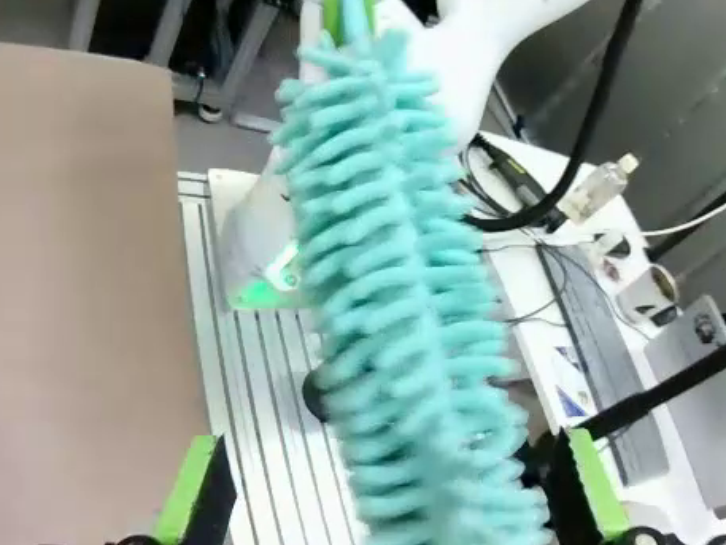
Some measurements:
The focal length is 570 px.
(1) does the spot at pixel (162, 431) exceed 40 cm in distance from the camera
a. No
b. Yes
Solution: b
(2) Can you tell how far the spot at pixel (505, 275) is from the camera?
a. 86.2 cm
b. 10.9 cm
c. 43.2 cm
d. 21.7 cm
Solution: a
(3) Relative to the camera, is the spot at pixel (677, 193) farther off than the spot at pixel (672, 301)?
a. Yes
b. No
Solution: a
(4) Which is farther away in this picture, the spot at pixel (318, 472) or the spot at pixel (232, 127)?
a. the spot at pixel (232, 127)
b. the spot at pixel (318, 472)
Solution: a
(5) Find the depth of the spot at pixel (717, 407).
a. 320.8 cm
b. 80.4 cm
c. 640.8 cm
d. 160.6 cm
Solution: b
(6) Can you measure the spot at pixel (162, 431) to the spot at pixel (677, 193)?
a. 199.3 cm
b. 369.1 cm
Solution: a
